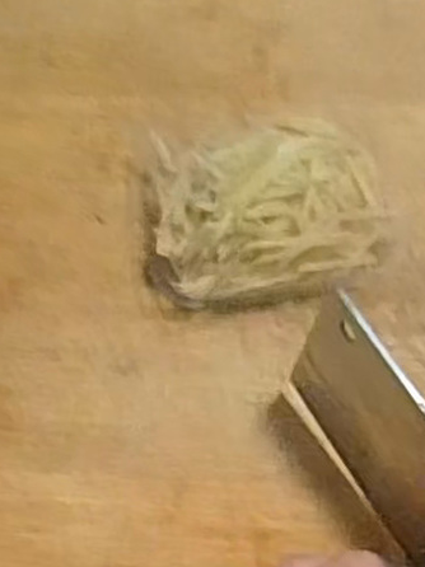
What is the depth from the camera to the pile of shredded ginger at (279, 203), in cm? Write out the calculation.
Edges: (144, 213), (388, 213)
True span parallel to the image plane ≈ 13.0 cm
Span in the image = 388 - 144 = 244 px
Focal length ≈ 970 px
Distance from the camera = focal length × true span / span in the image = 970 × 13.0 / 244 = 51.7 cm
